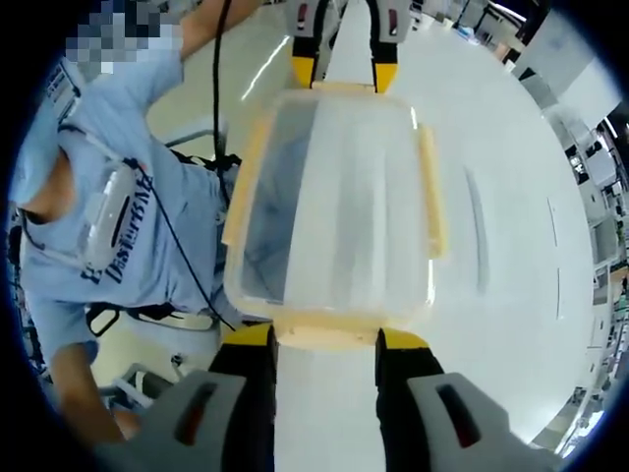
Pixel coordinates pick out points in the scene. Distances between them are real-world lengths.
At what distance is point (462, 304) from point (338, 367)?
16.8cm

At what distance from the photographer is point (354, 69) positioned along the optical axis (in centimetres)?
30.7

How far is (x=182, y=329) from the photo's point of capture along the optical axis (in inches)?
12.76

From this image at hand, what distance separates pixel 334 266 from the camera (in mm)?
211

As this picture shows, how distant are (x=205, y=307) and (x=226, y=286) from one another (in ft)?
1.01

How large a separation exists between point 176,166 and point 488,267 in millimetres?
590

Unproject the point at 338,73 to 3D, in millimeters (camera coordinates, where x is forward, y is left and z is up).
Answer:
(298, -23, 314)

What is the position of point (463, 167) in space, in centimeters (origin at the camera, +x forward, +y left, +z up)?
(26.2, -21.7, 11.3)

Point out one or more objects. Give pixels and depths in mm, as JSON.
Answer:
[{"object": "long side latch", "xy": [432, 192], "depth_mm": 132}]

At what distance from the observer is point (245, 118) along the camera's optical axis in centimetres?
108.2

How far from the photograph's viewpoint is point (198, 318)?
36.5 centimetres

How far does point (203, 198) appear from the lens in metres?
0.36

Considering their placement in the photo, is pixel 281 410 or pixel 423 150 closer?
pixel 423 150

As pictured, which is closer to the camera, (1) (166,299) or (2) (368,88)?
(2) (368,88)

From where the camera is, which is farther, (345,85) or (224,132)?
(224,132)

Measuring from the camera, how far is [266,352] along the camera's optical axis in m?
0.08

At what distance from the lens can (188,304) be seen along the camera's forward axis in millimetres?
334

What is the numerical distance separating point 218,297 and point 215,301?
1.3 cm
